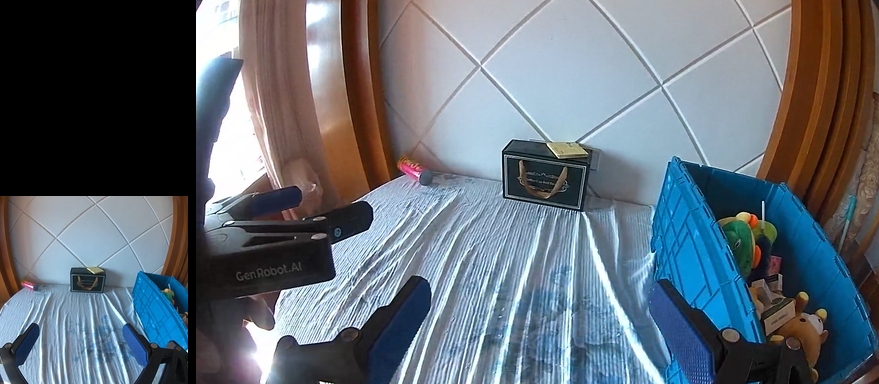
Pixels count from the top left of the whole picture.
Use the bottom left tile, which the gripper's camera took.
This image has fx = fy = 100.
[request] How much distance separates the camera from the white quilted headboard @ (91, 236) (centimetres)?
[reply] 72.2 centimetres.
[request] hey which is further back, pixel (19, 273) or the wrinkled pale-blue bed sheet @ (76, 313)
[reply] Pixel (19, 273).
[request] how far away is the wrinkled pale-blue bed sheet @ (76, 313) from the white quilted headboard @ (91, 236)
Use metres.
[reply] About 0.595 metres apart.
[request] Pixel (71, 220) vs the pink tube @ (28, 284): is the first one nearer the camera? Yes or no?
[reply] Yes.
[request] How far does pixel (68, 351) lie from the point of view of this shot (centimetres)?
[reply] Its depth is about 44.6 centimetres.
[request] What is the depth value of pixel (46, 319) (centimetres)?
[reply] Looks like 58.5 centimetres.
